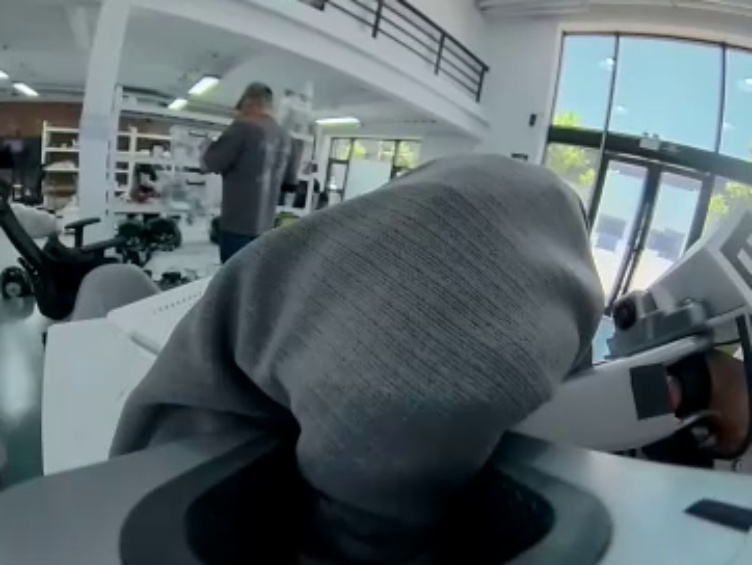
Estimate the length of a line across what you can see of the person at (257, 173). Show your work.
Real span ≈ 39.5 cm
Edges: (212, 173), (283, 173)
Span in the image = 283 − 212 = 71 px
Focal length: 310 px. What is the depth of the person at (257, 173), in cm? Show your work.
Distance from the camera = focal length × real span ÷ span in the image = 310 × 39.5 ÷ 71 = 172.5 cm
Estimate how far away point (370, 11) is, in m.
3.216
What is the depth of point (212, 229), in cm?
311.1
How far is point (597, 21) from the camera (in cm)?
361.6
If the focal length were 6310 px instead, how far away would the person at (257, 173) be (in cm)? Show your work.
Distance from the camera = focal length × real span ÷ span in the image = 6310 × 39.5 ÷ 71 = 3510.5 cm
